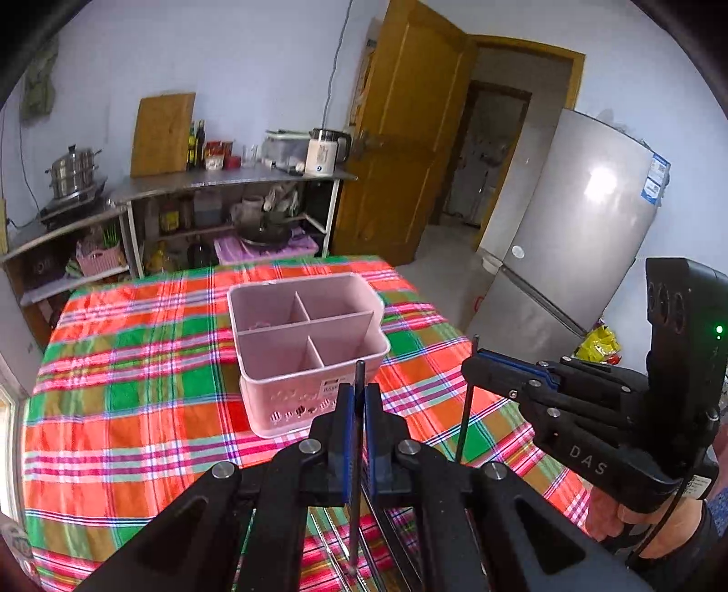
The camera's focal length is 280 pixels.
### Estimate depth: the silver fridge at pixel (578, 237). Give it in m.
Roughly 0.775 m.

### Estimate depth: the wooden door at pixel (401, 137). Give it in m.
Roughly 1.420 m.

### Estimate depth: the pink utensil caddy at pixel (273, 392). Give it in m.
Roughly 0.236 m.

